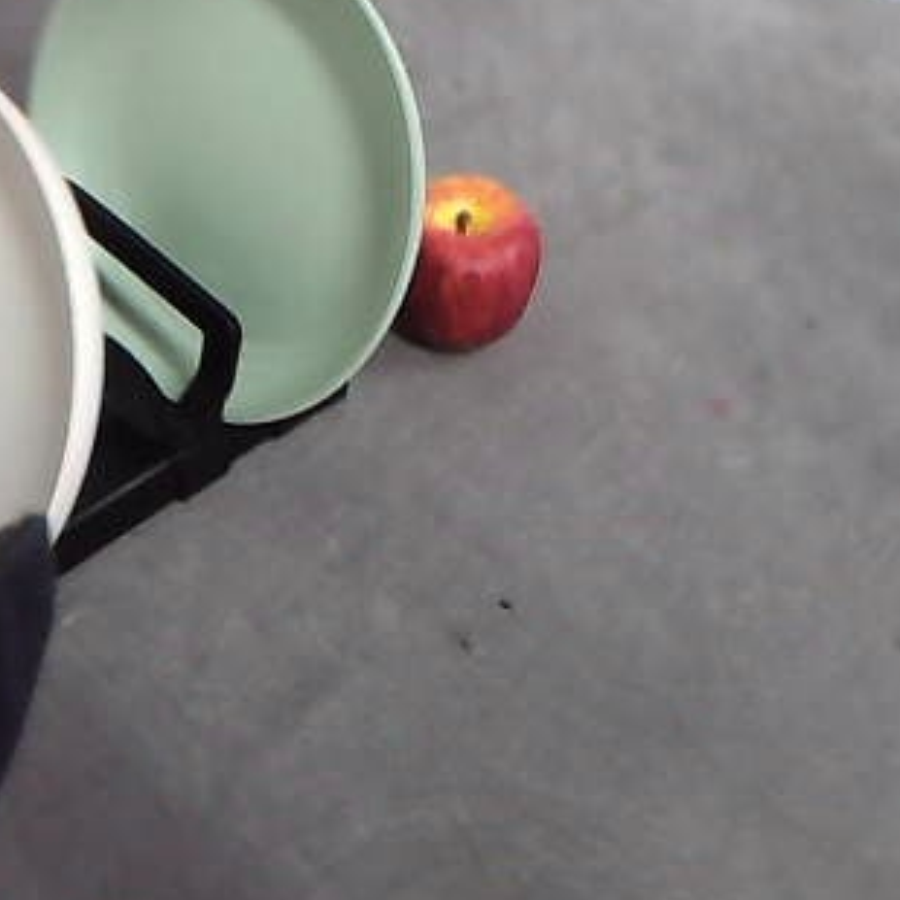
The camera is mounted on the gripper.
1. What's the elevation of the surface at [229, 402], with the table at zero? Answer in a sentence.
Its height is 2.7 centimeters.
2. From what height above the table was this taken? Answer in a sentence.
It's 42.7 centimeters up.
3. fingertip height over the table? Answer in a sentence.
The drop is 32.1 centimeters.
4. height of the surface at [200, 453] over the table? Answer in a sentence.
Its height is 1.8 centimeters.
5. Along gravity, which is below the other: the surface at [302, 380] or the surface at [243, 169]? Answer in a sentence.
The surface at [302, 380] is lower.
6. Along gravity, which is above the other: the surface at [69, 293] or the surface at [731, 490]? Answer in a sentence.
It's the surface at [69, 293].
